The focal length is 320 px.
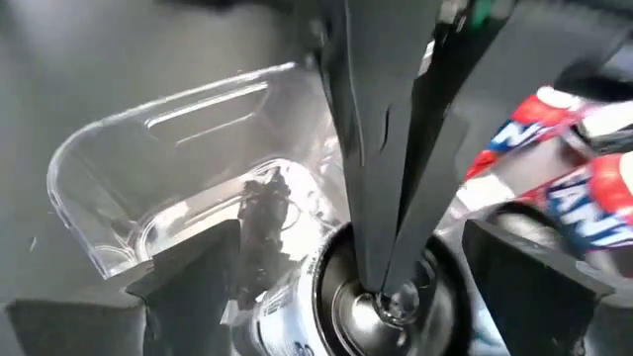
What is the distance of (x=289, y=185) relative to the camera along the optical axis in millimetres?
280

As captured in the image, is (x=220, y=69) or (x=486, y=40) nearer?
(x=486, y=40)

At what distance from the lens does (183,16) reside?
0.333 meters

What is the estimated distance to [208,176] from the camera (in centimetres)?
23.6

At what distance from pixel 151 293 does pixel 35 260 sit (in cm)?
21.4

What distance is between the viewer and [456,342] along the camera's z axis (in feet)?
0.317

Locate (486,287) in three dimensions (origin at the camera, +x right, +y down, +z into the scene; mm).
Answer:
(48, 32, 94)

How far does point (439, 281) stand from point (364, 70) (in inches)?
2.79

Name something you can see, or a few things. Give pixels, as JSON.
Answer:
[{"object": "clear plastic tub", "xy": [129, 198]}]

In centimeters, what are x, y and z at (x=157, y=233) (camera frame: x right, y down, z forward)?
(-12.0, 4.0, 23.1)

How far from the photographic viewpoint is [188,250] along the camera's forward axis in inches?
3.11

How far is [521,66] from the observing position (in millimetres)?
84

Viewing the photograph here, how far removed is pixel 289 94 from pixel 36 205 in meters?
0.192

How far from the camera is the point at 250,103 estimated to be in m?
0.199

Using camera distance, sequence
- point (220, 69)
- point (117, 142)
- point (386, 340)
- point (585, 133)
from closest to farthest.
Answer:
point (386, 340) → point (117, 142) → point (220, 69) → point (585, 133)

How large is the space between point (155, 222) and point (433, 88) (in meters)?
0.213

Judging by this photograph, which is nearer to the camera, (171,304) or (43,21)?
(171,304)

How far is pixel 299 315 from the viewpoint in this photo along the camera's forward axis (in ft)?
0.305
